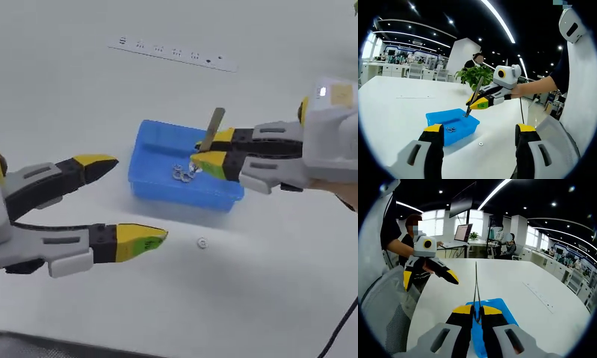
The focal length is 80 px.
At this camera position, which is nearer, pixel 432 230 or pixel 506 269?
pixel 506 269

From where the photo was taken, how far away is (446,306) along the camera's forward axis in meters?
0.249

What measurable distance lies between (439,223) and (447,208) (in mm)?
955

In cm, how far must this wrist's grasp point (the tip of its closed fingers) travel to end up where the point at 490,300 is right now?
12.6

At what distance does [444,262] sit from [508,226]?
484.6cm

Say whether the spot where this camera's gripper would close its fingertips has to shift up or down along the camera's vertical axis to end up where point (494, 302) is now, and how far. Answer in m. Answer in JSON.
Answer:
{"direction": "down", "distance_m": 0.046}

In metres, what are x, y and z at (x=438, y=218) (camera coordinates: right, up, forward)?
(-2.260, 2.972, 3.339)

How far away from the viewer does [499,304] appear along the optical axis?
24.4cm

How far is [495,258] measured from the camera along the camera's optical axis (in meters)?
2.446

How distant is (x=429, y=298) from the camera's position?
26.6 centimetres

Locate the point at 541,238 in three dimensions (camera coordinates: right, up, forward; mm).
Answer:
(5046, 2531, 4396)

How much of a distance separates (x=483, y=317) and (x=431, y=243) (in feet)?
0.752

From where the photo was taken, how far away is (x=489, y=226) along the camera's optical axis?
1.813m

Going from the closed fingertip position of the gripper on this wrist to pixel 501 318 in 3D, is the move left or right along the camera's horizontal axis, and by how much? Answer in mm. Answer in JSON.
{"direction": "right", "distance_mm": 21}

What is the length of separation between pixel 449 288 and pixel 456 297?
0.215 ft

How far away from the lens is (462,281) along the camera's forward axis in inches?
16.16

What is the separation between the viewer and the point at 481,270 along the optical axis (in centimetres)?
55.7

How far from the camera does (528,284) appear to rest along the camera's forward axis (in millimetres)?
429

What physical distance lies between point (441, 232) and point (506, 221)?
3.967 m

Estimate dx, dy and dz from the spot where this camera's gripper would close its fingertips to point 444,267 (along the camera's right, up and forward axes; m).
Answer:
(-0.100, 0.070, 0.085)

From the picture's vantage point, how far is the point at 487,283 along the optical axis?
16.48 inches

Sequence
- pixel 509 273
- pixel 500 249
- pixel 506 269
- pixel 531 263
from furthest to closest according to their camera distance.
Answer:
pixel 500 249 → pixel 531 263 → pixel 506 269 → pixel 509 273

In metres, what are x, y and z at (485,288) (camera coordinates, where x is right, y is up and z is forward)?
(0.039, -0.089, 0.377)

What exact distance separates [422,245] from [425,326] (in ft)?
0.803

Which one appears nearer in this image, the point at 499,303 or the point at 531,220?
the point at 499,303

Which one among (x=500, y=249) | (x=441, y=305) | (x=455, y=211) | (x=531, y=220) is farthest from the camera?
(x=531, y=220)

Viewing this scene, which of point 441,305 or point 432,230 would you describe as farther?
point 432,230
